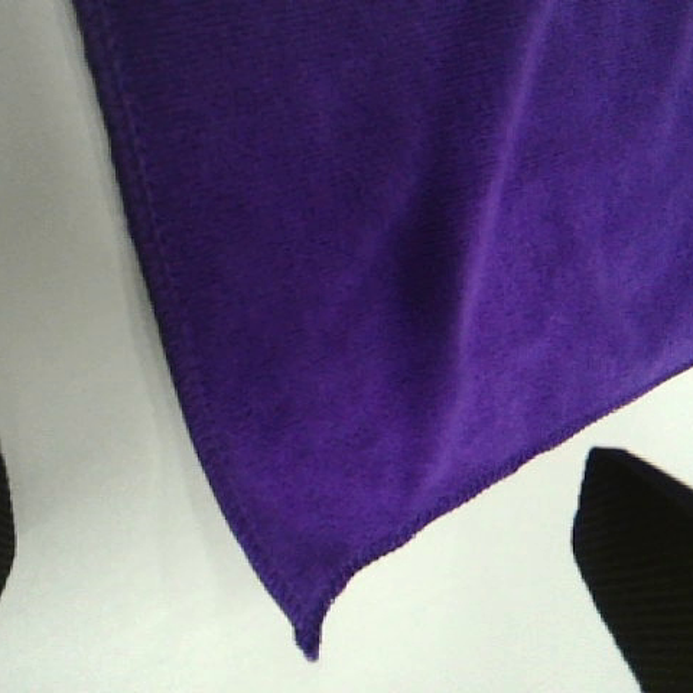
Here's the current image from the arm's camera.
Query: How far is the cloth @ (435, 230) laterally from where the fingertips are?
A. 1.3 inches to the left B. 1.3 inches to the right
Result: B
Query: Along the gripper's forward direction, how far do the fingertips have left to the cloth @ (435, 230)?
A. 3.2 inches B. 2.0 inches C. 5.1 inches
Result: B
